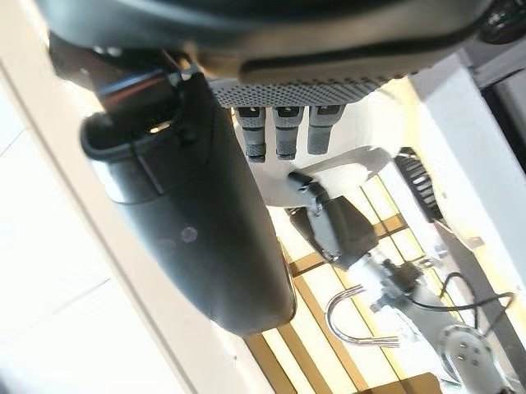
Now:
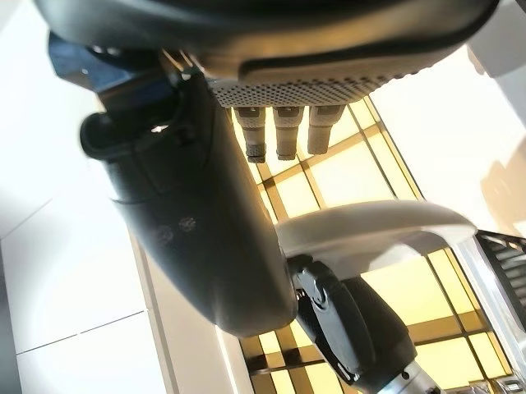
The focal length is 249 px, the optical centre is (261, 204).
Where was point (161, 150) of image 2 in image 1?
on the gripper
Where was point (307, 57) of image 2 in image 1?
on the gripper
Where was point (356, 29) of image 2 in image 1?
on the gripper
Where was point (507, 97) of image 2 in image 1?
hidden
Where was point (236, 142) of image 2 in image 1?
on the gripper
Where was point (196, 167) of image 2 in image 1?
on the gripper
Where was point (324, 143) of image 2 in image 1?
on the gripper
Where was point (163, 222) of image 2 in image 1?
on the gripper
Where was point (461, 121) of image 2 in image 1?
hidden
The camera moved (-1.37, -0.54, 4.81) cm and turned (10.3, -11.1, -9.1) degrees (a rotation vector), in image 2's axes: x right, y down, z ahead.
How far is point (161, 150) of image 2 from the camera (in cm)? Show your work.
In image 1: it moves with the camera, so can't triangulate
Estimated depth ≈ 5.2 cm
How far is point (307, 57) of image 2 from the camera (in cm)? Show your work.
In image 1: it moves with the camera, so can't triangulate
Estimated depth ≈ 5.3 cm
